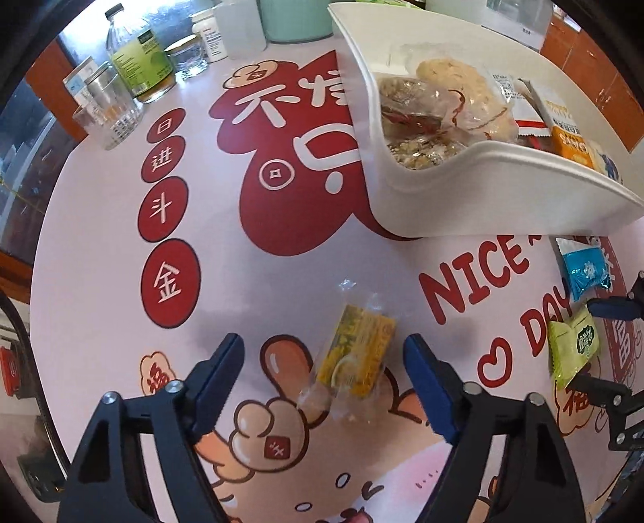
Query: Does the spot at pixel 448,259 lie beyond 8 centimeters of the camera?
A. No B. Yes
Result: B.
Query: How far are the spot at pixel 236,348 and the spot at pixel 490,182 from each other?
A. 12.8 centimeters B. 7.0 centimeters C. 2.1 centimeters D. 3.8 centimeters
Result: A.
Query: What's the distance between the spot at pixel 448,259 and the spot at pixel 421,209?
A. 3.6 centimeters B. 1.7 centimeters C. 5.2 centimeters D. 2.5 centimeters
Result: C.
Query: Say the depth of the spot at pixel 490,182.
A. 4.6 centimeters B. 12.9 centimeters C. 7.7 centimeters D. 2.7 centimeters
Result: C.
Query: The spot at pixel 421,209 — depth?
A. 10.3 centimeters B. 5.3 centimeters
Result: A.
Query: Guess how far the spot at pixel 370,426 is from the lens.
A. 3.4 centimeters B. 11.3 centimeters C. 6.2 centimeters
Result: B.
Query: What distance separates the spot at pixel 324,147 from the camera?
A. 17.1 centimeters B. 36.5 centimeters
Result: A.
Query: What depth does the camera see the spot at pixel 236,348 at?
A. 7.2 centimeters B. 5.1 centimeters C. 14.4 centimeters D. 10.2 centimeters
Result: D.
